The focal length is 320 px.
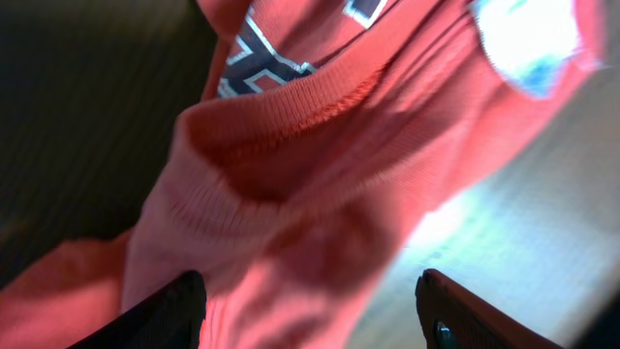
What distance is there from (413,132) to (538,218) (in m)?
0.100

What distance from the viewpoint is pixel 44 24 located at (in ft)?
0.360

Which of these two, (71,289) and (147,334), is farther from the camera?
(71,289)

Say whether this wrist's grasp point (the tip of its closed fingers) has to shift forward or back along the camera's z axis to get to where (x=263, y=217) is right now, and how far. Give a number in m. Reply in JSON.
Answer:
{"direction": "forward", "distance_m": 0.025}

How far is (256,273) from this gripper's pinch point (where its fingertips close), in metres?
0.045

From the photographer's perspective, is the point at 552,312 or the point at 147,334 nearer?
the point at 147,334

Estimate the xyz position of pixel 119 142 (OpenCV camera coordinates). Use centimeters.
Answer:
(-7.6, -1.3, 12.4)

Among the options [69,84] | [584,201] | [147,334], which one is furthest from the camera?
[584,201]

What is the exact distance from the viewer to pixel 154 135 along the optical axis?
4.94 inches

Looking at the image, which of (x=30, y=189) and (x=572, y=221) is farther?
(x=572, y=221)

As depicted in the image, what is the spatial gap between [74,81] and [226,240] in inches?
3.23

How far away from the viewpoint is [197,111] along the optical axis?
4.23 inches

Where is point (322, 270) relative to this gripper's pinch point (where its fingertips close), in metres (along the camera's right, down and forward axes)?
(0.005, 0.008, 0.043)

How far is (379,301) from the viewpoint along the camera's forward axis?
0.166m

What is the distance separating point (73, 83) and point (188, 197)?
0.062 meters

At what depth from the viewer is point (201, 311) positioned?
97 mm

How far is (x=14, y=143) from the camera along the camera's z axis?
11.8cm

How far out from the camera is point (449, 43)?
128 millimetres

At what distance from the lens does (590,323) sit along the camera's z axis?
0.198 meters

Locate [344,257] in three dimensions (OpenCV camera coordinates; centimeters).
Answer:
(1.4, 3.6, 13.8)

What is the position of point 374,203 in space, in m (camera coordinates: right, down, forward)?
(0.026, 0.012, 0.134)

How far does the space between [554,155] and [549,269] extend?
68 millimetres

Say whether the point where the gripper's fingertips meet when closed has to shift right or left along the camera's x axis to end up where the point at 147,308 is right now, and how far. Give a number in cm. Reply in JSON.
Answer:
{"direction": "left", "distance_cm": 3.5}

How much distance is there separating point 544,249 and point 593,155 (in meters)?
0.057

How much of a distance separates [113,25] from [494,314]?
0.482ft

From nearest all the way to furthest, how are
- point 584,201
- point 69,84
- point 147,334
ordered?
point 147,334
point 69,84
point 584,201

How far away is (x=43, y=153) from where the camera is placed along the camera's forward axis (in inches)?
4.73
